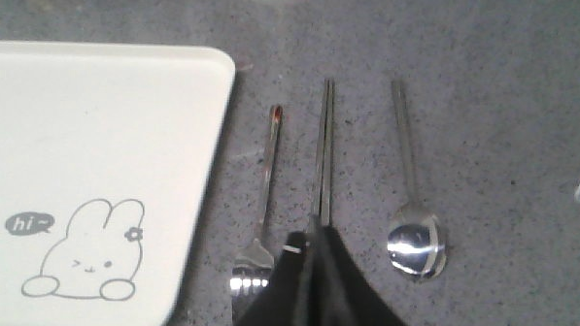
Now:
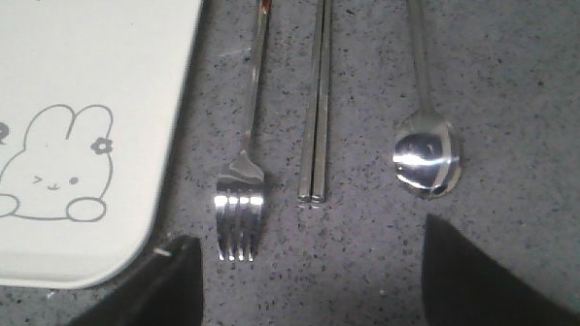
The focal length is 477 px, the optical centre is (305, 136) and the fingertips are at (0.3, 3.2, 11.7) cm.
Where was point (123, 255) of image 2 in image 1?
out of view
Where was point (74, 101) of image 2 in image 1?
[112, 196]
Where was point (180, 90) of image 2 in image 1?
[203, 187]
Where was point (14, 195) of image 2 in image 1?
[55, 277]
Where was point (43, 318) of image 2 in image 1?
out of view
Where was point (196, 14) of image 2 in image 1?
[219, 124]
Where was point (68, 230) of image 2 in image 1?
[100, 308]
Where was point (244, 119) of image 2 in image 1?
[257, 211]
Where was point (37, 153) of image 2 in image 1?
[77, 240]
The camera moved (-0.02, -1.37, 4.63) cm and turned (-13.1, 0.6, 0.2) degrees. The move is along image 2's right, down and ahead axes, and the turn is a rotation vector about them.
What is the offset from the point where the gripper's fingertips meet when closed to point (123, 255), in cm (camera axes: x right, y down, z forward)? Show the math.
Same point in image 1: out of view, so can't triangulate
Depth ≈ 22.8 cm
Right of the camera = (x - centre x) · depth / focal length = (123 - 305) · 22.8 / 477 = -8.7 cm
Down from the camera = (y - centre y) · depth / focal length = (255 - 136) · 22.8 / 477 = 5.7 cm
From the fingertips = (right, down, depth) - fingertips = (-8.7, 5.7, 22.8) - (0.3, 3.2, 11.7) = (-9.0, 2.5, 11.1) cm
Between the fingers? no
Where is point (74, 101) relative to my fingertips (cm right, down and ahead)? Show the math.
Same point in image 1: (112, 196)
Lens distortion: small
Without the rotation = (112, 196) rotated by (13.1, -0.6, -0.2) degrees = (107, 87)
Disparity in x = 107 - 74 = 33 px
Pixels from centre = 107 - 305 = -198 px
Depth = (focal length · move right - pixels from centre · move ahead) / disparity = (477 · (-0.02) - (-198) · 4.63) / 33 = (-9.54 - (-916.74)) / 33 = 907.2 / 33 = 27.5 cm
Right of the camera = (x - centre x) · depth / focal length = (74 - 305) · 27.5 / 477 = -13.3 cm
Down from the camera = (y - centre y) · depth / focal length = (101 - 136) · 27.5 / 477 = -2.0 cm
From the fingertips = (right, down, depth) - fingertips = (-13.3, -2.0, 27.5) - (0.3, 3.2, 11.7) = (-13.6, -5.2, 15.8) cm
Between the fingers? no
